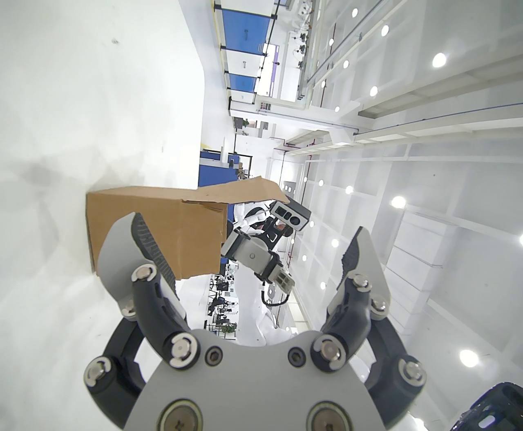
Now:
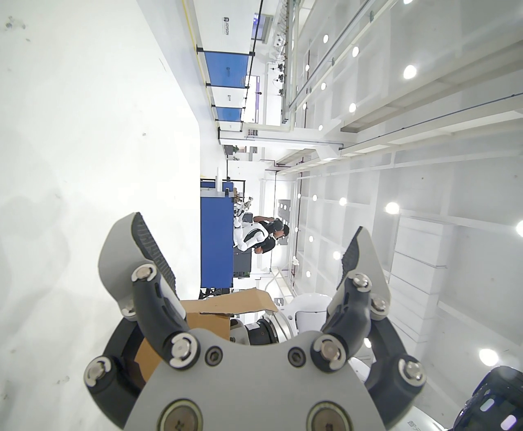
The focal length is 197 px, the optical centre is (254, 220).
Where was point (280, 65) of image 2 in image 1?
[303, 35]
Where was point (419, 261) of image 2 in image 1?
[416, 258]
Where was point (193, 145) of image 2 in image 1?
[197, 96]
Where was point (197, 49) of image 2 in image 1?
[214, 6]
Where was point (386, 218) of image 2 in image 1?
[390, 211]
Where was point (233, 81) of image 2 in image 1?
[251, 46]
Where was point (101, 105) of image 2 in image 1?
out of view
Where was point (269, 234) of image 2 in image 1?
[270, 214]
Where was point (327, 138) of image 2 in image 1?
[342, 121]
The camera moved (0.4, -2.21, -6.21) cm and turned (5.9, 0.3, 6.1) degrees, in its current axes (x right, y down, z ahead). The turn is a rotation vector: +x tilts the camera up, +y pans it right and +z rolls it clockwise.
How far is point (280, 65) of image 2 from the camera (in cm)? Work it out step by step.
Match in image 1: (303, 35)
Lens distortion: too large to triangulate
Depth by eye ~ 587.3 cm
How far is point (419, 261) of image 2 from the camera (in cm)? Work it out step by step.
Match in image 1: (416, 258)
Lens distortion: too large to triangulate
Depth by eye ~ 437.6 cm
